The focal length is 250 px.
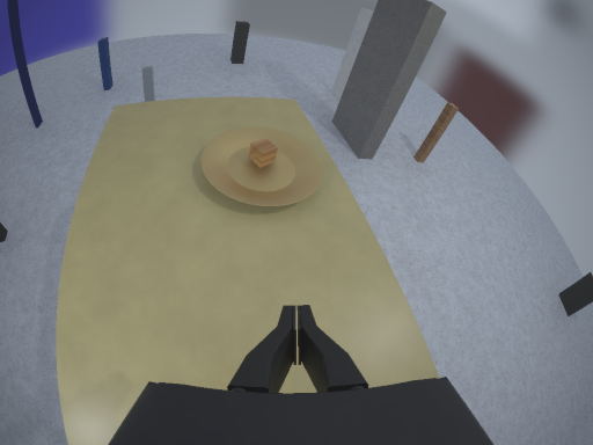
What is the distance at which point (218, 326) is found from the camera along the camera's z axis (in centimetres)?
30.4

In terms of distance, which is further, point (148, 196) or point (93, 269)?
point (148, 196)

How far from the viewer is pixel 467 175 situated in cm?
220.8

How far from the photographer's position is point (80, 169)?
1.14 meters

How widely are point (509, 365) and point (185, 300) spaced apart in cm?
180.0

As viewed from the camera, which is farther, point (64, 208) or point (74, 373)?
point (64, 208)

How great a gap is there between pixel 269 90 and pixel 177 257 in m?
2.25

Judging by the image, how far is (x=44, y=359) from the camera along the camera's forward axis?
54.5 cm

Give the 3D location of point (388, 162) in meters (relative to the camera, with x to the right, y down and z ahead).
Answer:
(0.726, -0.470, 1.869)

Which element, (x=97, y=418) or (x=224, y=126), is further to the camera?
(x=224, y=126)

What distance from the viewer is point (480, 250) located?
1534mm

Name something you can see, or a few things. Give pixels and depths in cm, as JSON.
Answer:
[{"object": "plate", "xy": [266, 180], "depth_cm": 48.1}, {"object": "cube", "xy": [263, 152], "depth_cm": 46.9}]

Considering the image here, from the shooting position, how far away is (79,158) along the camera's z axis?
46.57 inches

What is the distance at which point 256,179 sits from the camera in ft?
1.56

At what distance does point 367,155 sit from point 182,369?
1.80 metres

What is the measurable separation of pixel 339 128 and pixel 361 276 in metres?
1.78

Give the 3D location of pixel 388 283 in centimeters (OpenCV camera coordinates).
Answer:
(15.8, 10.5, 40.7)

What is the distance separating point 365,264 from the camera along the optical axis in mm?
420
